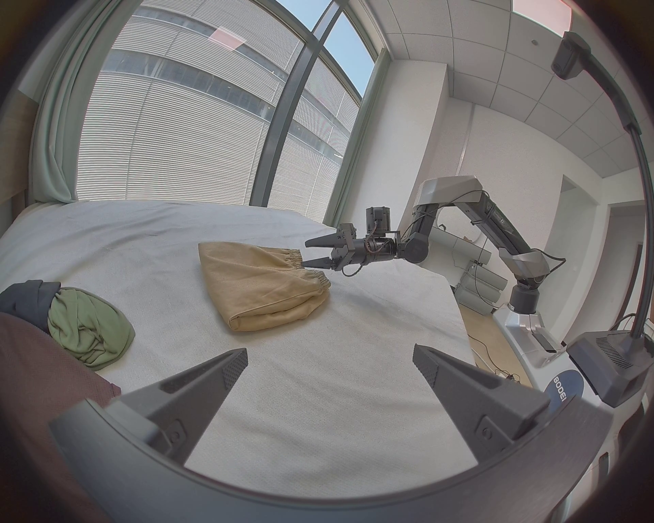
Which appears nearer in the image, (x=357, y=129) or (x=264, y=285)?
(x=264, y=285)

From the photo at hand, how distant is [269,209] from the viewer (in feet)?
4.383

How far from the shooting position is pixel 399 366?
0.262 m

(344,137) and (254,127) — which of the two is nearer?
(254,127)

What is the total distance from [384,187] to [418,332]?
6.304 feet

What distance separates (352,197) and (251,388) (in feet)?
7.198

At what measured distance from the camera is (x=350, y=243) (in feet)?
1.179

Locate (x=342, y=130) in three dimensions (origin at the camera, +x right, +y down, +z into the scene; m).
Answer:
(0.180, -1.544, 1.782)

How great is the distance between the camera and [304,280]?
1.100 ft

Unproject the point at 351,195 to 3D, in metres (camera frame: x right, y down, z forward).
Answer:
(0.299, -0.829, 2.102)

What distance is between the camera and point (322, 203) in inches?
83.03

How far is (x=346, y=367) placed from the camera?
237 millimetres

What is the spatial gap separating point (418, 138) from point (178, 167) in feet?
7.553

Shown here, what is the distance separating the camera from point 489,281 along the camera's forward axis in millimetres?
1745

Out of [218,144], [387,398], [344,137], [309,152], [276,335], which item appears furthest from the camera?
[344,137]

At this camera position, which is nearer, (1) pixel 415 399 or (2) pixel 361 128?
(1) pixel 415 399

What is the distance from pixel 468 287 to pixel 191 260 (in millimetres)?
2627

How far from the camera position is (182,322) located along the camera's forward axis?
0.663 ft

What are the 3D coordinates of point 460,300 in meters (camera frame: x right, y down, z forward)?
(1.740, 0.502, 1.936)

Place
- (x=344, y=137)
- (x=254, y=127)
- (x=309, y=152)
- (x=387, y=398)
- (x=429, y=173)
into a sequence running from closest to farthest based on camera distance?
(x=387, y=398), (x=254, y=127), (x=309, y=152), (x=344, y=137), (x=429, y=173)

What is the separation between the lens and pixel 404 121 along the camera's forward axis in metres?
1.645

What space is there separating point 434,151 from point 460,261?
5.368 feet

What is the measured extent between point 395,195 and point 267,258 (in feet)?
6.287
